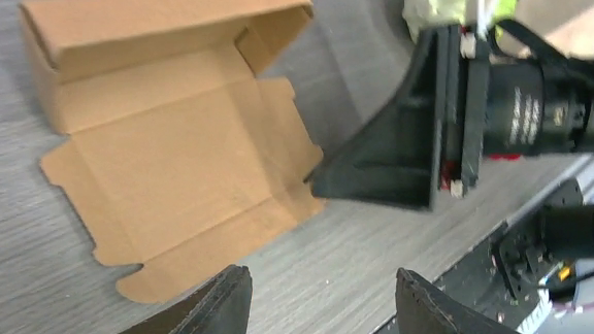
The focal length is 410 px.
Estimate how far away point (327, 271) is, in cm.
30.5
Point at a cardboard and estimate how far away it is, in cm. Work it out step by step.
Location: (187, 158)
Opposite edges: (42, 158), (302, 122)
Span in the image = sqrt((302 - 42)^2 + (158 - 122)^2) = 262 px
Real span: about 16.4 cm
Distance from the camera = focal length * real span / span in the image = 410 * 16.4 / 262 = 25.7 cm
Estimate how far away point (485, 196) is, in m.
0.422
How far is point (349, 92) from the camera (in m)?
0.331
